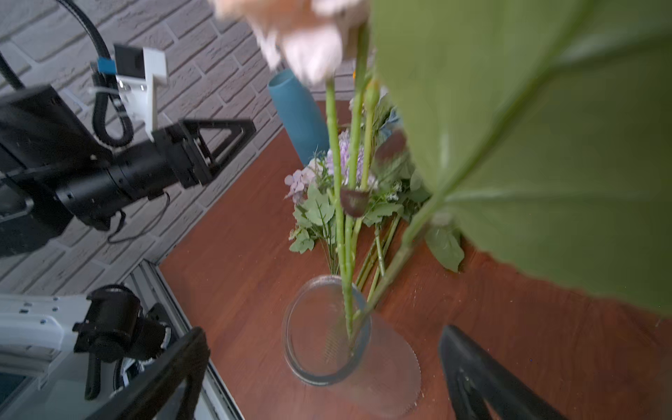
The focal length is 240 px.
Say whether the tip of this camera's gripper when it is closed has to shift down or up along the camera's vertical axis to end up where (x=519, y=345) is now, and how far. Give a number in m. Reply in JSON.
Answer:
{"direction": "down", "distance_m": 0.091}

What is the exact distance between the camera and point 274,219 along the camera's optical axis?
542mm

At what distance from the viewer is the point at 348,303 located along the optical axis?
0.162m

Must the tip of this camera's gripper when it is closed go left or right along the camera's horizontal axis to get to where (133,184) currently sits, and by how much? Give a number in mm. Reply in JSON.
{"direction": "left", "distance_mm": 204}

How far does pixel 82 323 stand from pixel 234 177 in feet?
1.710

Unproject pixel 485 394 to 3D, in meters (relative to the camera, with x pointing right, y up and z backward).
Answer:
(0.048, -0.053, -0.070)

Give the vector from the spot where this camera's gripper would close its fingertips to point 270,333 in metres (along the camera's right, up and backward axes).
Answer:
(-0.089, -0.145, -0.292)

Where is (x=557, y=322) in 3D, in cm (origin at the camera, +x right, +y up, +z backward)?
(25.4, -11.8, -25.5)

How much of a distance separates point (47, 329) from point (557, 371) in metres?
0.658

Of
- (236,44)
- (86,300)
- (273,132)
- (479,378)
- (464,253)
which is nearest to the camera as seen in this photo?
(479,378)

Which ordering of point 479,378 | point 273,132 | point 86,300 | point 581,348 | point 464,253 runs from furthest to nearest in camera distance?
1. point 273,132
2. point 86,300
3. point 464,253
4. point 581,348
5. point 479,378

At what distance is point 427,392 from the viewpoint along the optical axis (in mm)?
267

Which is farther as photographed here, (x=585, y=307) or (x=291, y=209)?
(x=291, y=209)

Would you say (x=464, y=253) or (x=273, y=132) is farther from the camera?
(x=273, y=132)

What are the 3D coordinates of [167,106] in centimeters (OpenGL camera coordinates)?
(-42.8, 25.2, -64.3)

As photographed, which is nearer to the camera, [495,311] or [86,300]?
[495,311]

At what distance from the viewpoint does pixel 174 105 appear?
0.653 metres

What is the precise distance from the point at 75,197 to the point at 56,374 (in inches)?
22.68

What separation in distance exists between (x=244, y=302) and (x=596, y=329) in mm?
477

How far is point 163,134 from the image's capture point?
0.785 feet

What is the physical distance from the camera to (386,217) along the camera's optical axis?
41.4 cm

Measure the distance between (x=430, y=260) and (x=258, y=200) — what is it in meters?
0.430

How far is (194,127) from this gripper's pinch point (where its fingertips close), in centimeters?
24.9

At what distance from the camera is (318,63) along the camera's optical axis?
81 millimetres

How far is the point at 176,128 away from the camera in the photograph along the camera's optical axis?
0.244m

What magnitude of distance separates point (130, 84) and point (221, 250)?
0.384 m

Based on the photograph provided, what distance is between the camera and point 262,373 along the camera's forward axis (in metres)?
0.356
